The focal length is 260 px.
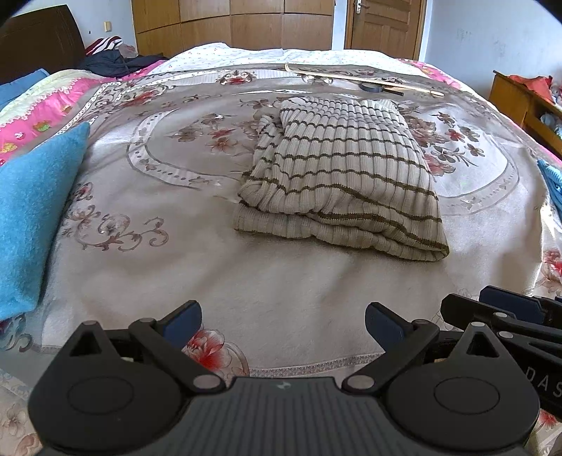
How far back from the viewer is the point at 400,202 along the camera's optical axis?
214mm

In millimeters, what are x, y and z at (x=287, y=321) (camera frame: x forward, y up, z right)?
(171, -52, 3)

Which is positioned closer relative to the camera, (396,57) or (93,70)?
(93,70)

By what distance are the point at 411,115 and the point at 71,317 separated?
57.7 cm

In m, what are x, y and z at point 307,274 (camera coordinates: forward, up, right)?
(0.195, -0.023, 0.018)

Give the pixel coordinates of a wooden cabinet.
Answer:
(520,101)

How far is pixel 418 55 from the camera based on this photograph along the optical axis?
2115 mm

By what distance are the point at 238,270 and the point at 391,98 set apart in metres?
0.557

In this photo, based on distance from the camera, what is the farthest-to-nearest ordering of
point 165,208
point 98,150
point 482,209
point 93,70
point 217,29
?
point 217,29 → point 93,70 → point 98,150 → point 482,209 → point 165,208

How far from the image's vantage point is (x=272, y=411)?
5.0cm

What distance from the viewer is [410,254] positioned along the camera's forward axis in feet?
0.673

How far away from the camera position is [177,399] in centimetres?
5.0

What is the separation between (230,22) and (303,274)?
7.351 feet

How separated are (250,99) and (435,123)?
35.5 cm

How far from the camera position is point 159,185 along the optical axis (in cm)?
26.0

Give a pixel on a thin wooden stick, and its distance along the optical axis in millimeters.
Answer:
[383,82], 577 millimeters

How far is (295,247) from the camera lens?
0.211 metres

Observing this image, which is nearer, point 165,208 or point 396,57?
point 165,208

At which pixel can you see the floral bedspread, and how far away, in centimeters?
(176, 195), 24.8 centimeters

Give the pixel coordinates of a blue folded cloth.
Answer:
(31, 217)

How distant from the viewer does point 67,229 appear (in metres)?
0.211
